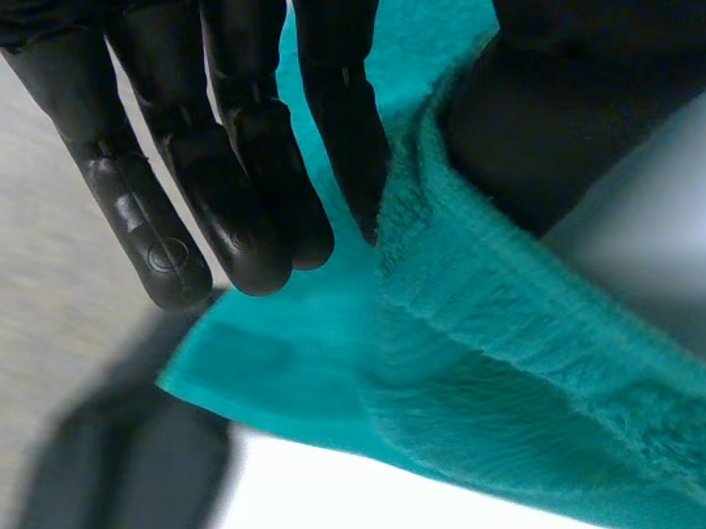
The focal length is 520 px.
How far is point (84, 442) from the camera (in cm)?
38.5
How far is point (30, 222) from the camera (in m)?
0.578
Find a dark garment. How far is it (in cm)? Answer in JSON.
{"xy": [126, 486], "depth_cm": 38.9}
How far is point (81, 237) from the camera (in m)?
0.599
